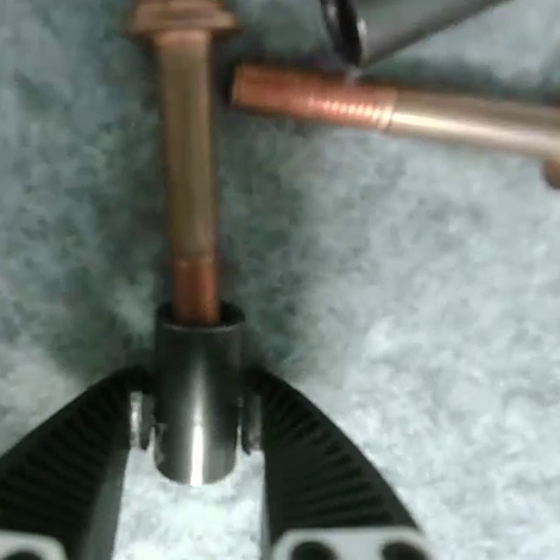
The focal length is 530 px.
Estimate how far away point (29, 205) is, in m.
0.119
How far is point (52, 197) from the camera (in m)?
0.119
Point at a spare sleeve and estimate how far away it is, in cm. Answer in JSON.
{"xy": [402, 13], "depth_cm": 8.9}
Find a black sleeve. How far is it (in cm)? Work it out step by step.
Pixel: (199, 347)
Edges: (155, 394), (243, 394)
Size in the image = 243 − 155 = 88 px
True size ≈ 1.8 cm
Distance = focal length × true size / size in the image = 530 × 1.8 / 88 = 10.8 cm
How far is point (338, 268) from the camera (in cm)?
12.2
